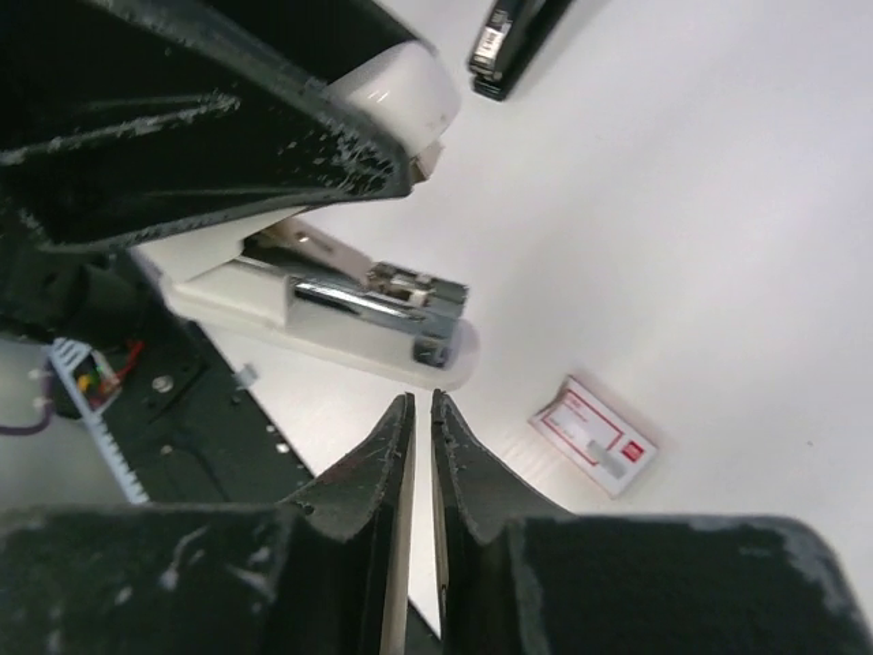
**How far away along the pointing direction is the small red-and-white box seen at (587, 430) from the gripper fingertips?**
8.0 centimetres

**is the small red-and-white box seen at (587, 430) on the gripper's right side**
Yes

